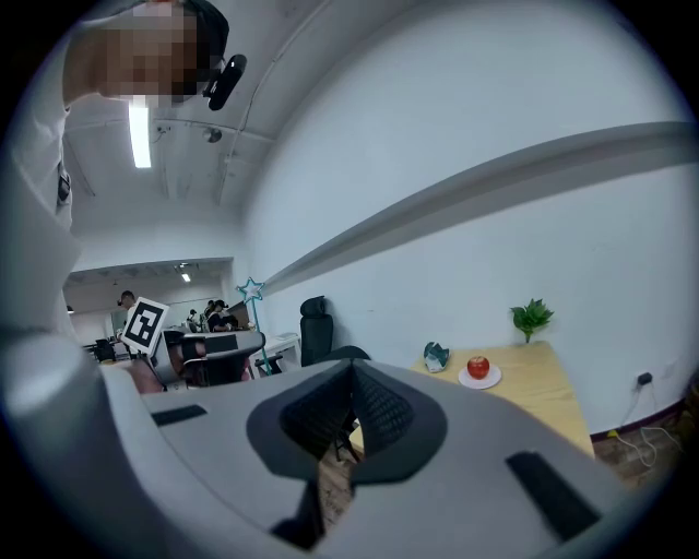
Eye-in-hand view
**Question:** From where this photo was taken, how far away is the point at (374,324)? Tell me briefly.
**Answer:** The camera is separated from the point at (374,324) by 1.064 metres.

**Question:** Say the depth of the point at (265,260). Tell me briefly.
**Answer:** The point at (265,260) appears at a camera distance of 1.911 metres.

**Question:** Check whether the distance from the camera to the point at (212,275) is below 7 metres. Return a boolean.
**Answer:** true

